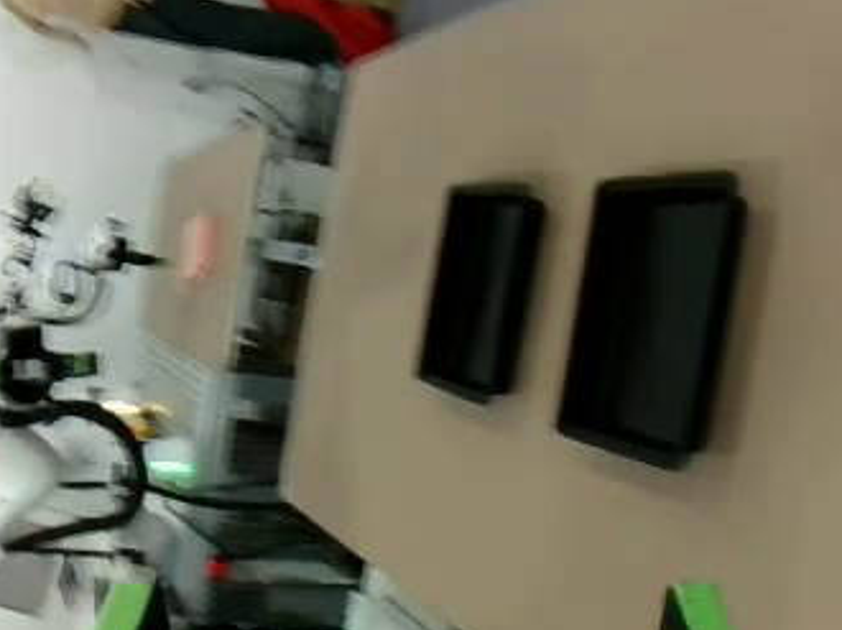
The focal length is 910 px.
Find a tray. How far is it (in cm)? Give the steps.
Position in the image: (664, 241)
Edge pixels: (627, 457), (675, 176)
Apparent size = √((675 - 627)² + (457 - 176)²) = 285 px
Actual size ≈ 19.1 cm
Depth = focal length × actual size / apparent size = 910 × 19.1 / 285 = 61.0 cm
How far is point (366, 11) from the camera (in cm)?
334.3
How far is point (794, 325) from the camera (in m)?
0.51
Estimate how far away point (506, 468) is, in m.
0.76
